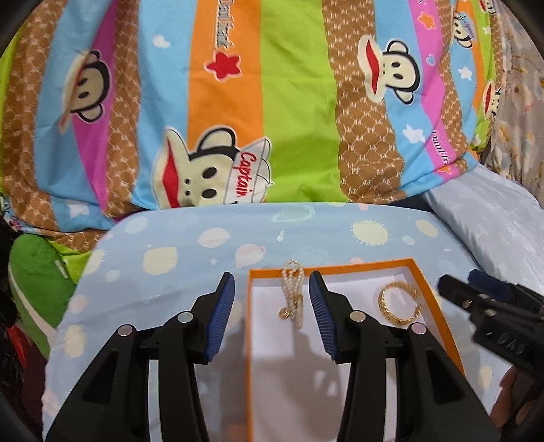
the spot at pixel column 327, row 62 observed depth: 0.336 metres.
farther target (the spot at pixel column 415, row 292, the spot at pixel column 398, row 118): The spot at pixel column 398, row 118.
the spot at pixel column 270, row 176 depth: 0.373 metres.
